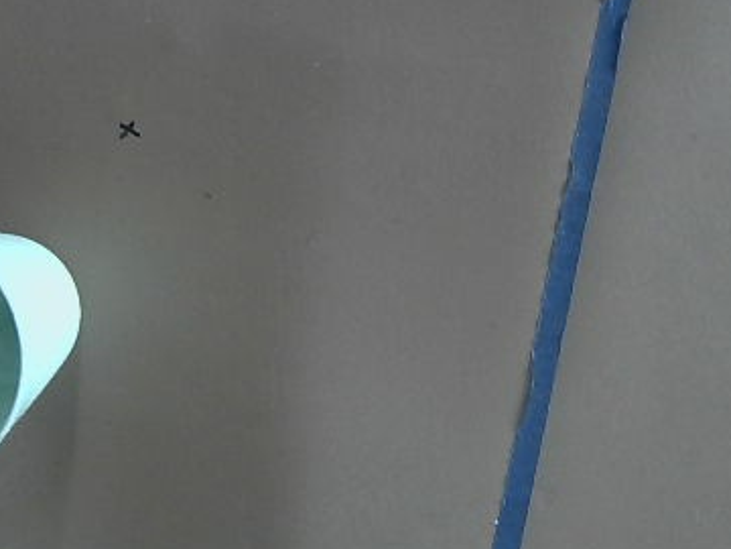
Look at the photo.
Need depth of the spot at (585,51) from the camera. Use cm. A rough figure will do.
33 cm
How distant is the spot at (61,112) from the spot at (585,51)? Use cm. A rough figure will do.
19 cm
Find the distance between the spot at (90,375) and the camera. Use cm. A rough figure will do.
35 cm
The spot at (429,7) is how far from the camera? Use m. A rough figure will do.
0.33 m
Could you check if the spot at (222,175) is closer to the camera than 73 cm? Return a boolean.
true
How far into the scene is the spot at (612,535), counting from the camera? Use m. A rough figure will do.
0.35 m
